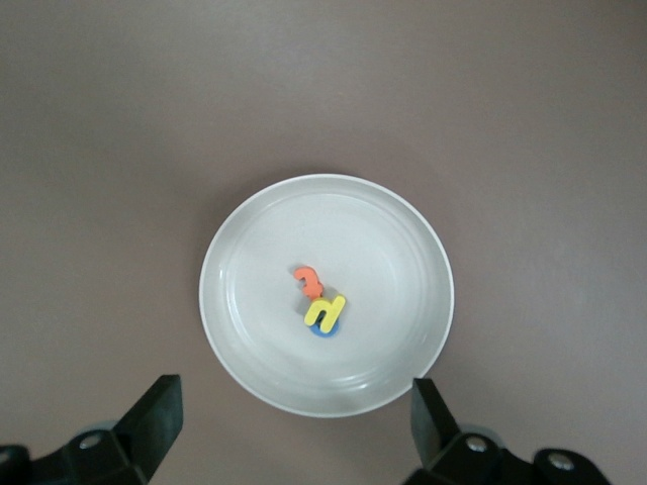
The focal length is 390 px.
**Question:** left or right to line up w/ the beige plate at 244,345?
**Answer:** left

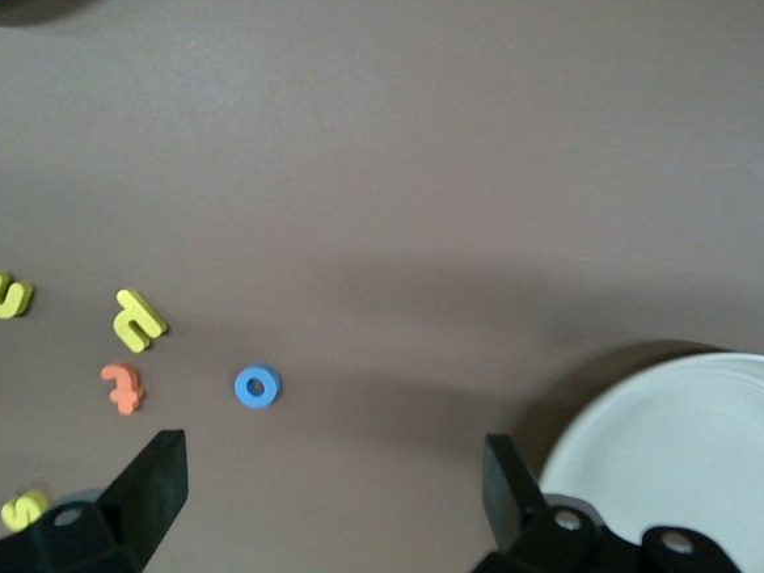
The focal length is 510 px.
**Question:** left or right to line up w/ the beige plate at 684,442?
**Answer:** right

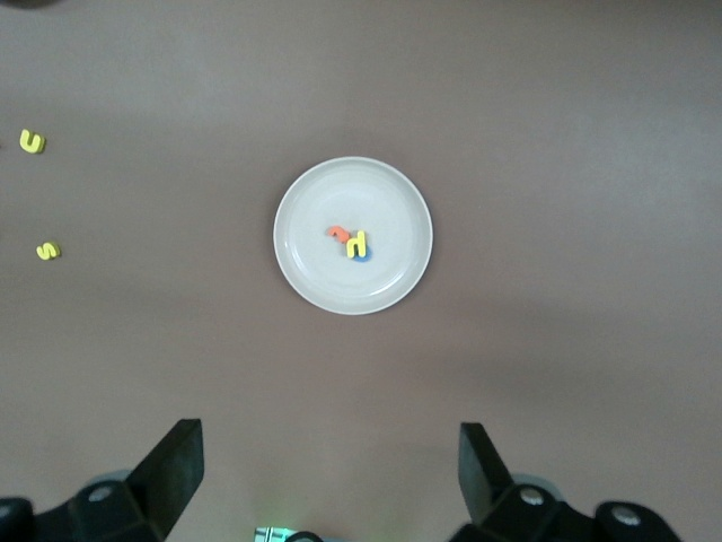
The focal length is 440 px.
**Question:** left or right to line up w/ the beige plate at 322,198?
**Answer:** left

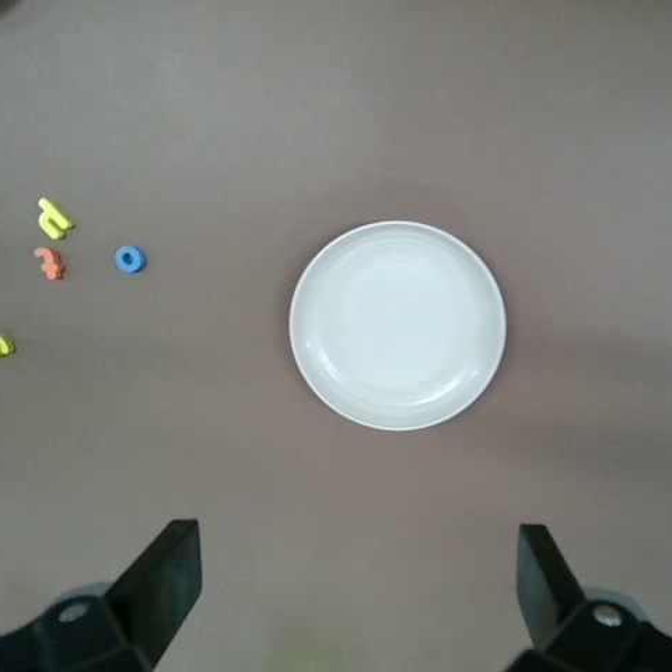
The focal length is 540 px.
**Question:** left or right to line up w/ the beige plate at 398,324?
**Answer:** right

